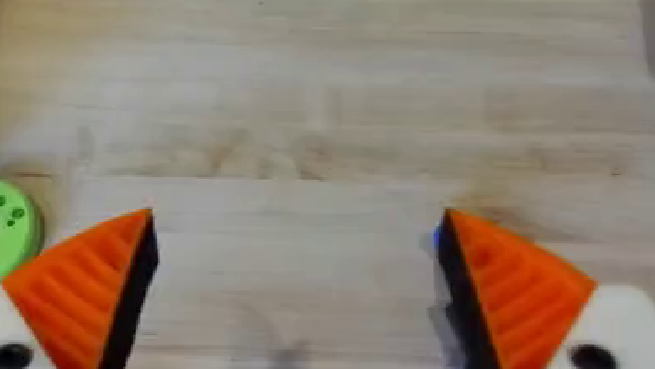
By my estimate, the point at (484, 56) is 54 cm from the camera.
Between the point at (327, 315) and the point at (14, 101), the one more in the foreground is the point at (327, 315).
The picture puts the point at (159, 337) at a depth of 43 cm.
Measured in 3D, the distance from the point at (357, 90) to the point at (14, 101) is 29 cm.
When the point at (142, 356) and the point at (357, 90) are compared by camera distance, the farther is the point at (357, 90).
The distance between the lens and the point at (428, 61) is 53 cm.
